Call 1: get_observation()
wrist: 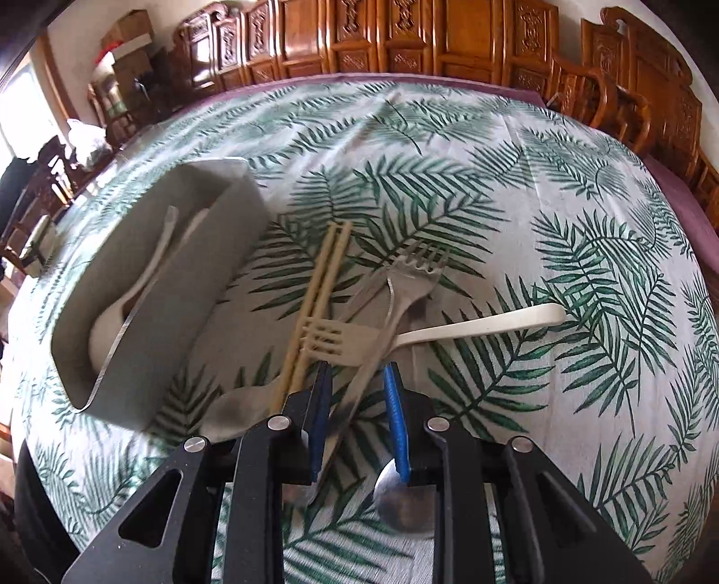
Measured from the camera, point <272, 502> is 49 mm away.
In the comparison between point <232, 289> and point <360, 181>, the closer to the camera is point <232, 289>.
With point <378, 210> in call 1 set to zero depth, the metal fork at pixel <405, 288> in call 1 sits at -43 mm.
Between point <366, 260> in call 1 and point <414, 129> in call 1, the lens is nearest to point <366, 260> in call 1.
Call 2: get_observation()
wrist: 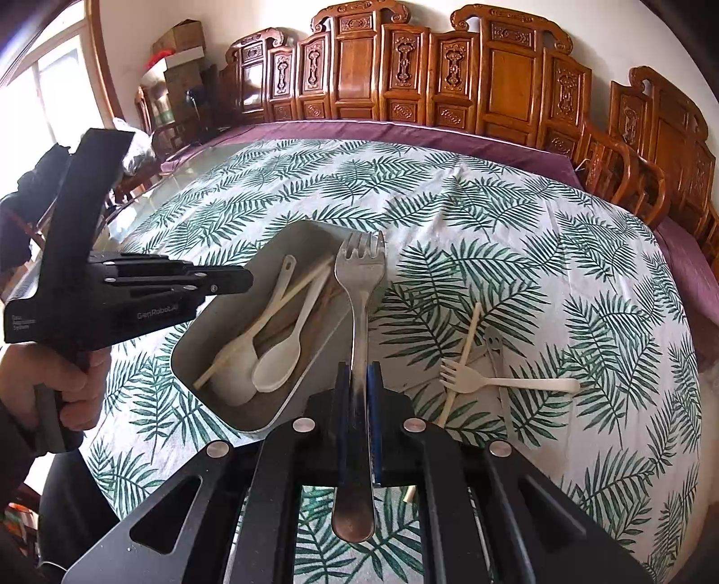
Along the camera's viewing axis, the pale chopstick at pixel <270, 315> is 270 mm out.
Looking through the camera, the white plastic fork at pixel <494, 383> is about 207 mm away.
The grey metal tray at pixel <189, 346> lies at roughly 209 mm from the camera.
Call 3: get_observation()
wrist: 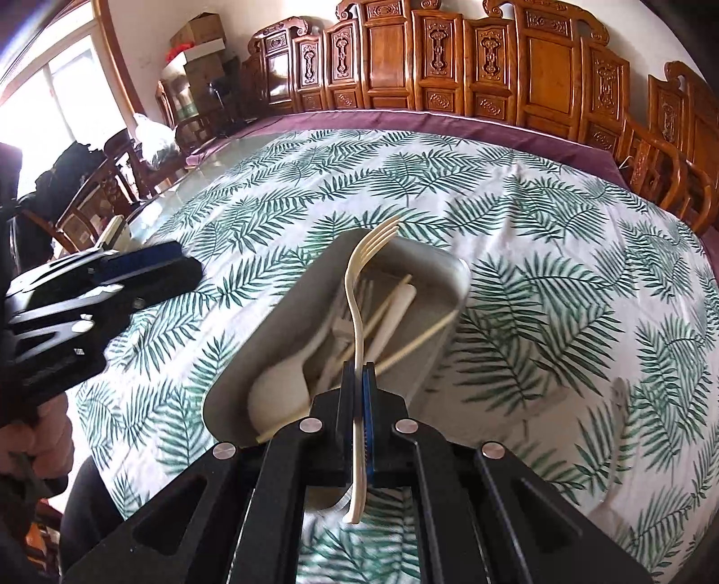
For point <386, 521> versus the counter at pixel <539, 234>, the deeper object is the counter at pixel <539, 234>.
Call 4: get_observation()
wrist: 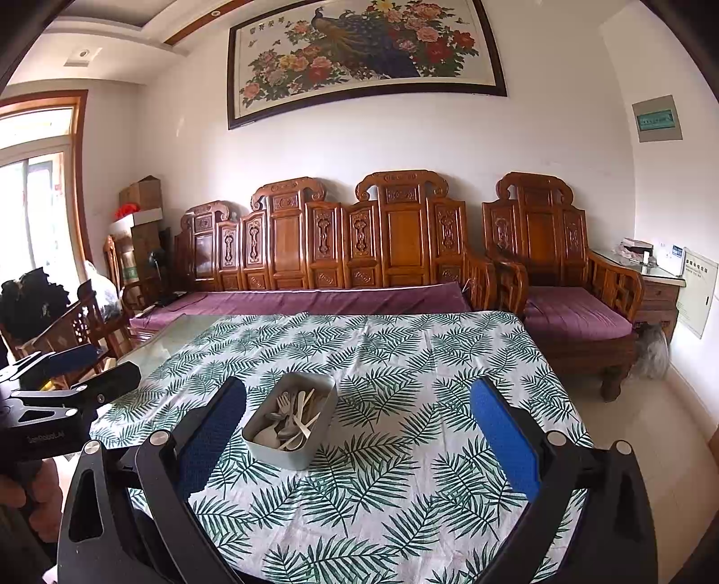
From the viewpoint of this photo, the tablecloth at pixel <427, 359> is 654 mm away.
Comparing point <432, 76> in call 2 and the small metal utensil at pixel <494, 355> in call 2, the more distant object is point <432, 76> in call 2.
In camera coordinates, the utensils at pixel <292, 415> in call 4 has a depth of 492 mm.
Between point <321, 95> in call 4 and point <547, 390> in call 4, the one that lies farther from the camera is point <321, 95> in call 4.
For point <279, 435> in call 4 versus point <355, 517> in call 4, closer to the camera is point <355, 517> in call 4.
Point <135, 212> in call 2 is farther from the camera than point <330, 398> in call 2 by 445 mm.
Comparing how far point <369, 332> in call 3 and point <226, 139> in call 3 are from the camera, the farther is point <226, 139> in call 3.
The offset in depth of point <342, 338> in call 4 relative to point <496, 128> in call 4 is -400 mm.
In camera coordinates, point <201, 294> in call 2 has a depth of 135 mm.
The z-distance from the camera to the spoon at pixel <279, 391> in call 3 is 195 mm.
